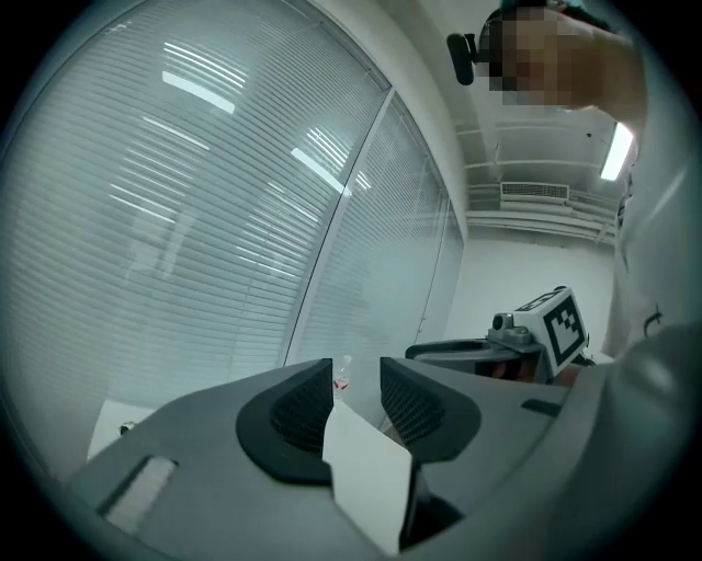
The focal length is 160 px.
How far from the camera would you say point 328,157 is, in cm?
49.7 centimetres
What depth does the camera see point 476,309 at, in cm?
196.7 centimetres
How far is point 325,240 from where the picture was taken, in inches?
20.4 inches
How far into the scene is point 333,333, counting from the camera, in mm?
659 millimetres
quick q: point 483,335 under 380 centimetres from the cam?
yes
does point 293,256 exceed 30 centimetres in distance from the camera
yes
